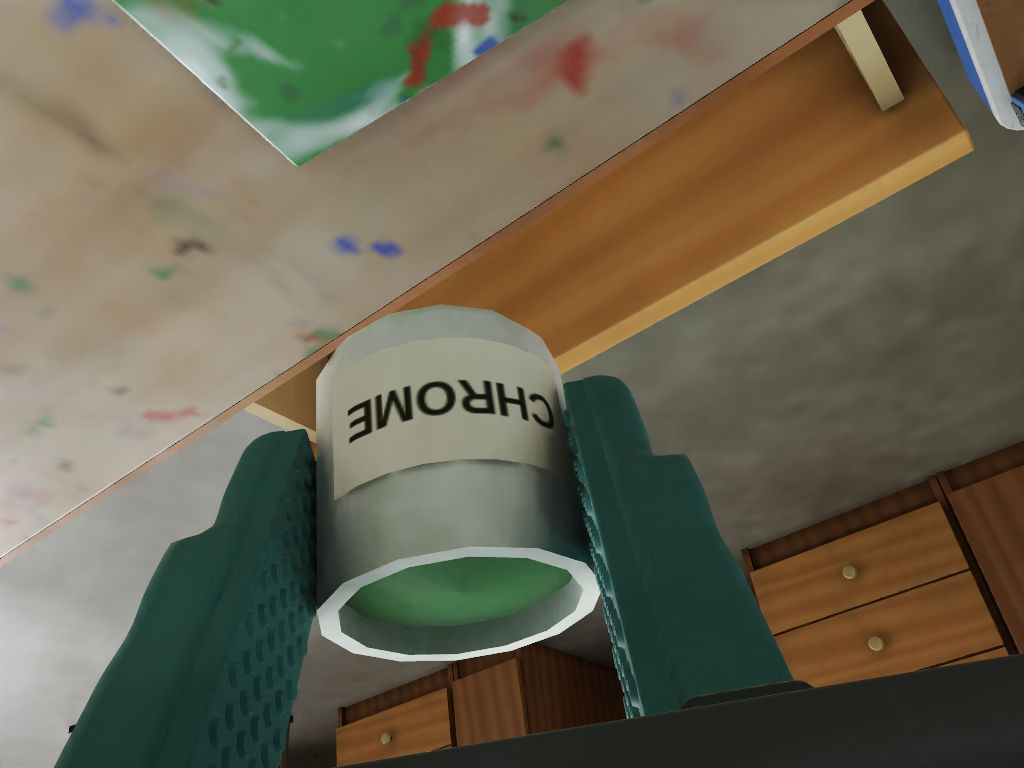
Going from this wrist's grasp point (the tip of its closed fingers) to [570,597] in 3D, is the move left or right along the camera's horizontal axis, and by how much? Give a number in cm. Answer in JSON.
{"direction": "right", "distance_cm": 2.1}

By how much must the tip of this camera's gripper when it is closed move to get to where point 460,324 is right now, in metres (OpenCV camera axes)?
(0.003, -0.022, -0.009)

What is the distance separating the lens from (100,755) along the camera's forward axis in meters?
0.09

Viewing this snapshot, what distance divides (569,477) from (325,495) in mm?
38

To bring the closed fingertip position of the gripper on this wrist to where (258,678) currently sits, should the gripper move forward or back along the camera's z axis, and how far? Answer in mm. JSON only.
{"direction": "back", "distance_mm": 46}

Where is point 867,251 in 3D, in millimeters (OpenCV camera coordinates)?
(576, -215, 1439)

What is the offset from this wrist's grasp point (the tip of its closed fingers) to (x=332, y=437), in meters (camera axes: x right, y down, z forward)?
(-0.017, -0.004, -0.012)

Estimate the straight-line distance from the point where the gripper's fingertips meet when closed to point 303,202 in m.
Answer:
0.07

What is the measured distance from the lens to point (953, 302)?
1.58 metres

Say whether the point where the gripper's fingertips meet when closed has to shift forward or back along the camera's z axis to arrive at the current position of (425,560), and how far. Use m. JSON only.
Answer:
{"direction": "back", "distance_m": 0.031}

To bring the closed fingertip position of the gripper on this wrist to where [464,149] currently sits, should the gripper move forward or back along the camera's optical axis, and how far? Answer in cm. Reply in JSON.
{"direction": "forward", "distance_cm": 2.9}

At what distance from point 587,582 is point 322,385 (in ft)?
0.18

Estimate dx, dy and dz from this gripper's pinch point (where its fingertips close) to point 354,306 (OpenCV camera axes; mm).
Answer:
(-27, -31, 63)

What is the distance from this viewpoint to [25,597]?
207.0 cm

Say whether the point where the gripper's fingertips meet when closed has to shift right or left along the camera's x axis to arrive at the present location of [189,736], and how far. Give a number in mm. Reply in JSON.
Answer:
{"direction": "left", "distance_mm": 20}

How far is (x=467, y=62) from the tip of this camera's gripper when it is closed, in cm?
6.9

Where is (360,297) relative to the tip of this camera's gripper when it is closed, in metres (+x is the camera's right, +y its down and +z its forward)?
(-0.025, -0.033, 0.061)

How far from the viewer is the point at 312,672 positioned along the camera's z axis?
2731mm

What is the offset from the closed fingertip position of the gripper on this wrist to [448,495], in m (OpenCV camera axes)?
(0.003, 0.003, -0.028)

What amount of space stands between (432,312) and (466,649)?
5.8cm
